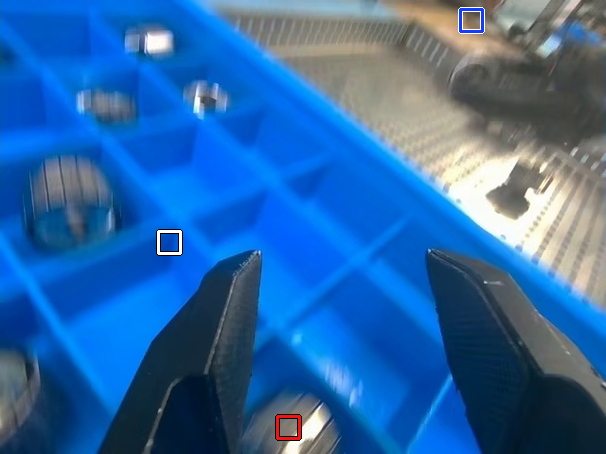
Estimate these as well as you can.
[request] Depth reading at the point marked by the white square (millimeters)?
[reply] 143
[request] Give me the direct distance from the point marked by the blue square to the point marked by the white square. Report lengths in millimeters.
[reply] 1026
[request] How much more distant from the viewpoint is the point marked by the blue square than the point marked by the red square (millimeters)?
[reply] 792
